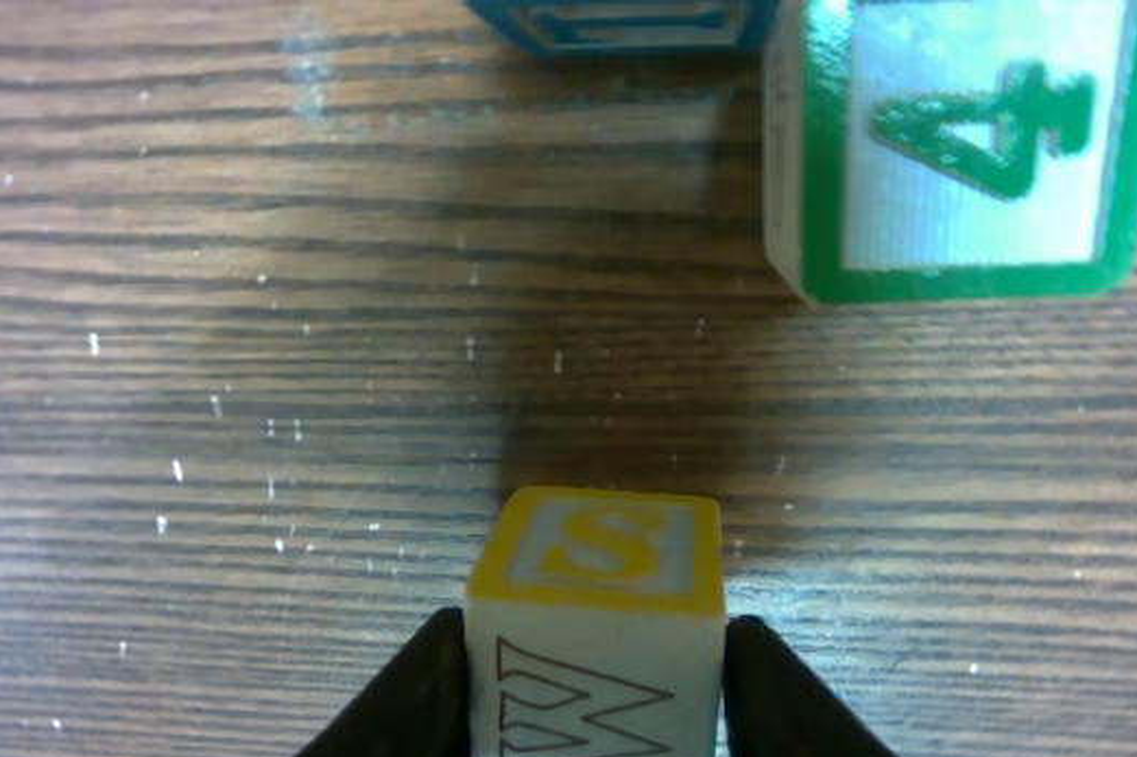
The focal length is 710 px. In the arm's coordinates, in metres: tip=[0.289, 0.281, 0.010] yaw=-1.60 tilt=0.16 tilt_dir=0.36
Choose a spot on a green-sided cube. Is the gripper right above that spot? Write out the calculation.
Green-sided cube: pixel (965, 112)
Going straight down, the gripper lands at: (616, 649)
Gap right in the image ≈ 0.031 m
Gap up in the image ≈ 0.066 m
Image right, in the arm's axes = (cos(yaw), sin(yaw)) = (cos(-1.60), sin(-1.60)) = (-0.029, -1.000)
Image up, in the arm's axes = (-sin(yaw), cos(yaw)) = (1.000, -0.029)
Move = gap right × image right + gap up × image up = 0.031 × (-0.029, -1.000) + 0.066 × (1.000, -0.029) = (0.065, -0.033) m
Target = tip + move = (0.289, 0.281) + (0.065, -0.033) = (0.354, 0.248) m
Distance to move = √(0.065² + (-0.033)²) = 0.073 m
Lined up (within 0.02 m)? 0.073 ≥ 0.02, so no
